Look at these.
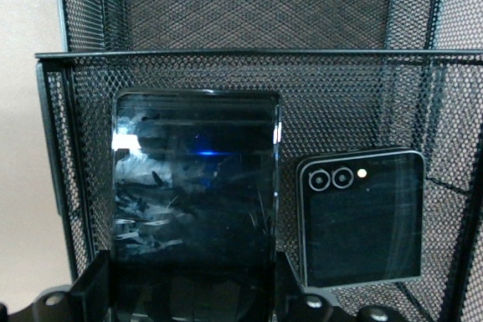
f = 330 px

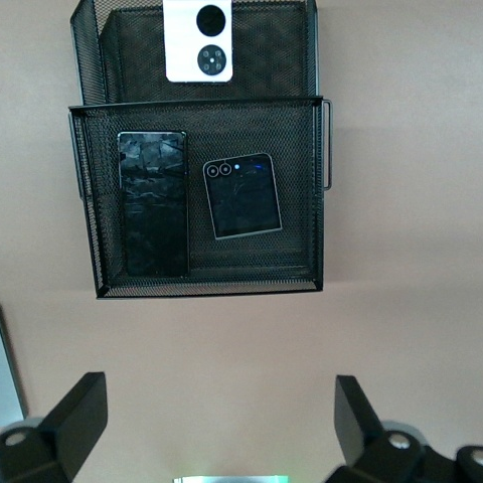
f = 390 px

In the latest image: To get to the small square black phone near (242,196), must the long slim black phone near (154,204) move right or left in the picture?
right
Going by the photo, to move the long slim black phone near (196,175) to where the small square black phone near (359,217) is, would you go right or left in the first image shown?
right
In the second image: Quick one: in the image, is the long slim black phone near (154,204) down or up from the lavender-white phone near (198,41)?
down
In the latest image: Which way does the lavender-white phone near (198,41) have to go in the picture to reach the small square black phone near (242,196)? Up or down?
down
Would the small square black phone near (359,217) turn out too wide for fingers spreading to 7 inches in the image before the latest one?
No
